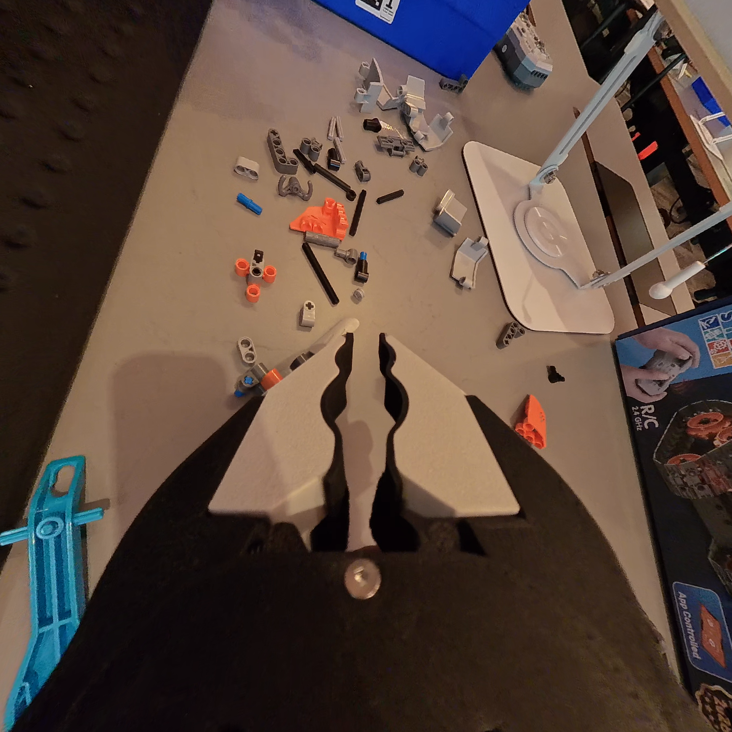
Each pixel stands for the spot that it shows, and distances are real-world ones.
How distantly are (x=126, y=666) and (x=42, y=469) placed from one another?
0.435 feet

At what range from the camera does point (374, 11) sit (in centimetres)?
30.8

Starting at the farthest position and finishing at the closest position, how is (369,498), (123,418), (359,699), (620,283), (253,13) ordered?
(620,283)
(253,13)
(369,498)
(123,418)
(359,699)

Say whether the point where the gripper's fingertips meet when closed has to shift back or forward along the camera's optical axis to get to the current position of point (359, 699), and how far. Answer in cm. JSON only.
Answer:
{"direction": "back", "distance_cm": 11.4}

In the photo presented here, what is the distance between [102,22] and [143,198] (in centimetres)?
10.3

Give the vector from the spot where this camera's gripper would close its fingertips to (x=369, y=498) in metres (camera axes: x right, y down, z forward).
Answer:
(0.002, 0.091, 0.025)

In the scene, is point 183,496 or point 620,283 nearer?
point 183,496

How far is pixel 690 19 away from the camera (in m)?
0.191

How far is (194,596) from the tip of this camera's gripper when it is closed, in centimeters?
12.0

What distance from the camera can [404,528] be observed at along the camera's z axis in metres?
0.179

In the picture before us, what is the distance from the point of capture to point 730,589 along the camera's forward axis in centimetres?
21.8

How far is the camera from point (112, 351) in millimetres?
148

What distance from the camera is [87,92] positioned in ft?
0.523

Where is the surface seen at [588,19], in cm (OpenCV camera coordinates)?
(134.2, -208.9, 185.0)

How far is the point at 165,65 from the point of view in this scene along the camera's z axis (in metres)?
0.191

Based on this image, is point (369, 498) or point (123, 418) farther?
point (369, 498)

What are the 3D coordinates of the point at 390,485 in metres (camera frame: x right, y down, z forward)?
(0.015, 0.071, 0.183)

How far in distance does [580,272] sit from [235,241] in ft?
1.156

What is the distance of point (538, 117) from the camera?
441 millimetres

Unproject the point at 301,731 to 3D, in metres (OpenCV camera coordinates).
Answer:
(-0.008, 0.043, 0.036)

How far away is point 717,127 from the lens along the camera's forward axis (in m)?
1.507

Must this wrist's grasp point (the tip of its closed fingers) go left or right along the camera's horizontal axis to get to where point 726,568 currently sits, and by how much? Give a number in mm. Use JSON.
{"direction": "right", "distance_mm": 260}

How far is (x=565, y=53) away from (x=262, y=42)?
27.01 inches

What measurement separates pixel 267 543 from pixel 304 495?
0.44 inches

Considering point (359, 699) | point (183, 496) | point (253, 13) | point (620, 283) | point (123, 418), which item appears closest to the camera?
point (359, 699)

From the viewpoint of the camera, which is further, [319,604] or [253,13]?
[253,13]

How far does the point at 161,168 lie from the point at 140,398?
0.141 meters
